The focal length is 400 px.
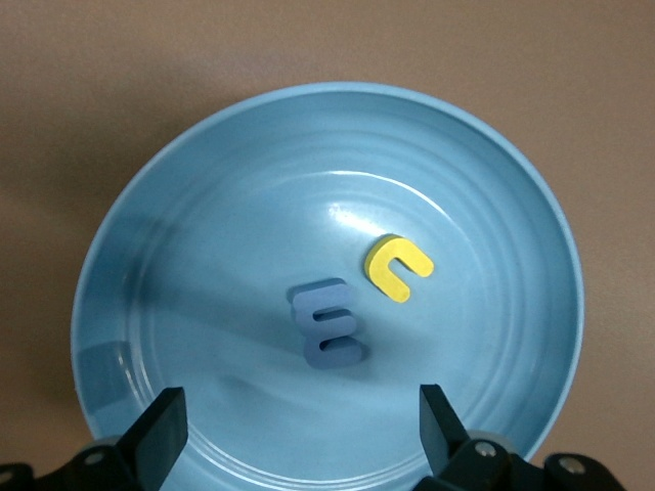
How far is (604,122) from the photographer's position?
0.172 meters

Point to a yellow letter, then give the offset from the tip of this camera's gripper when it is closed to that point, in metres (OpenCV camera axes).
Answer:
(382, 265), offset (0.032, -0.052, -0.005)

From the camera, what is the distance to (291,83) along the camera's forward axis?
5.99 inches

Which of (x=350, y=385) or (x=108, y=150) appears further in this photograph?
(x=350, y=385)

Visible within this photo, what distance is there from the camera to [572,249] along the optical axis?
0.151 meters

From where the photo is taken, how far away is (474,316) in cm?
17.7

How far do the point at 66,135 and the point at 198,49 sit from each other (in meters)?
0.058

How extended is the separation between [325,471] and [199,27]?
19.4 centimetres

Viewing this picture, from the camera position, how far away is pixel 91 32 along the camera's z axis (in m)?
0.140

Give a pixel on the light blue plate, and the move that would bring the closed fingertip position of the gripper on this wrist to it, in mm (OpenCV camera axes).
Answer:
[185, 204], offset (-42, -76, -18)

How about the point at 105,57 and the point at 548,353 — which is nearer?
the point at 105,57

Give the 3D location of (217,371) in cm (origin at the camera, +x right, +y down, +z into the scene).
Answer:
(-4.8, 5.3, 16.7)

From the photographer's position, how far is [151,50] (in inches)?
5.64

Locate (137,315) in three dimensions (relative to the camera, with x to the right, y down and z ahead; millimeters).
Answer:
(-75, 27, 153)

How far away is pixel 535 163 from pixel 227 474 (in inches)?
7.59

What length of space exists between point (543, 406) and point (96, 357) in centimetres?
18.2

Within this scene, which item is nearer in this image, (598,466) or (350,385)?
(598,466)

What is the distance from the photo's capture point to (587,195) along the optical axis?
17.8 cm

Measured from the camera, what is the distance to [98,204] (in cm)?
15.2
